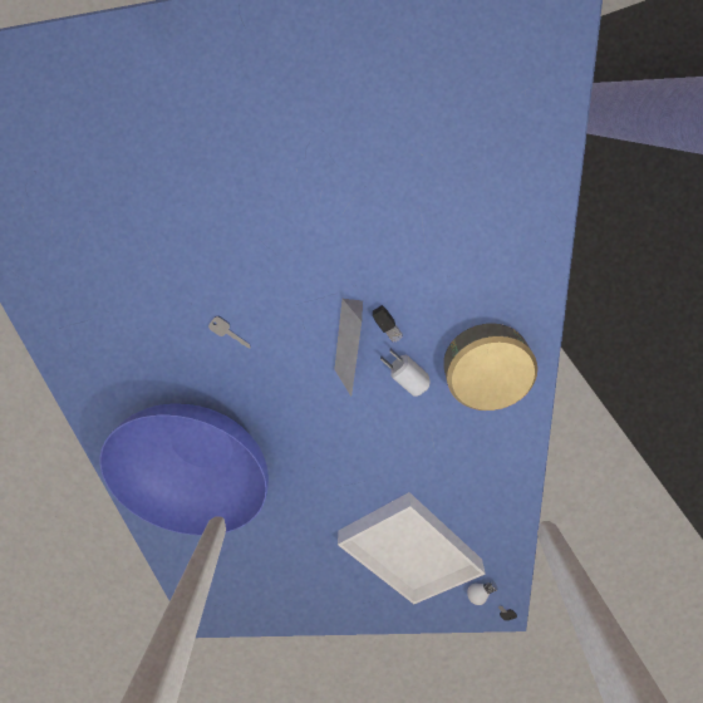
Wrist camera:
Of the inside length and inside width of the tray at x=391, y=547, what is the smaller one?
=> About 0.110 m.
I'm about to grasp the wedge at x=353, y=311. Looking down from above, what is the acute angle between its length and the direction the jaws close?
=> About 84 deg.
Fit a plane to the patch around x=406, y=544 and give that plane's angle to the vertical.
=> About 90 deg.
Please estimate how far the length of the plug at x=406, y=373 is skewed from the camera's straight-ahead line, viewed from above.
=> About 51 deg.
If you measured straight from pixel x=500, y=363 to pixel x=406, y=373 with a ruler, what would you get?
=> About 0.088 m.
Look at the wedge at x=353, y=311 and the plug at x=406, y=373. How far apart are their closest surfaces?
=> About 0.024 m.
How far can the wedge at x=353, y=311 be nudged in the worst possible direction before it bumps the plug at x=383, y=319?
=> About 0.010 m.
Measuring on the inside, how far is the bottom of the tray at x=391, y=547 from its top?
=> About 0.018 m.
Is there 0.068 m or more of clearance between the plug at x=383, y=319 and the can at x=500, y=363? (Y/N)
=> N.
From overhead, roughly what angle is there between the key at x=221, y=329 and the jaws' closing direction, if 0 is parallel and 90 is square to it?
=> About 40 deg.
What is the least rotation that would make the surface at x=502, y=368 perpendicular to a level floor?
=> About 90 deg.
